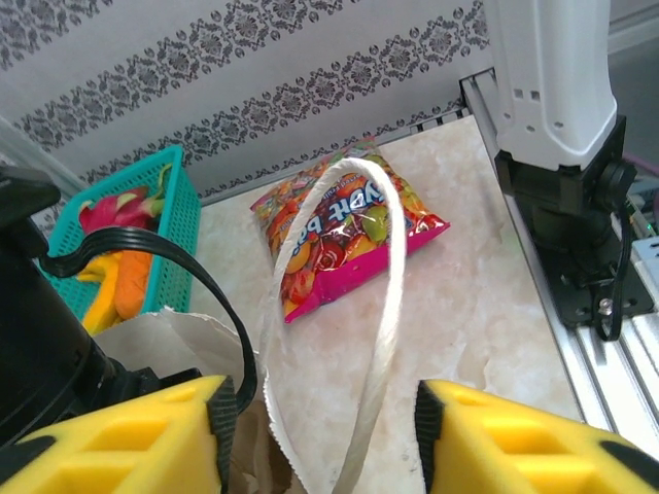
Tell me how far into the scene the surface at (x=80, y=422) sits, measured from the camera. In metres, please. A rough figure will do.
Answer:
Approximately 0.07 metres.
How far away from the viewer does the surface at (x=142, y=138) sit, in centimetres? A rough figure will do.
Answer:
Estimated at 71 centimetres.
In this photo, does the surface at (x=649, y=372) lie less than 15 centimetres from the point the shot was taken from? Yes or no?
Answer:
no
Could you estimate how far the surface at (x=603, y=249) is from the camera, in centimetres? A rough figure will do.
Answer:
It's 37 centimetres away.
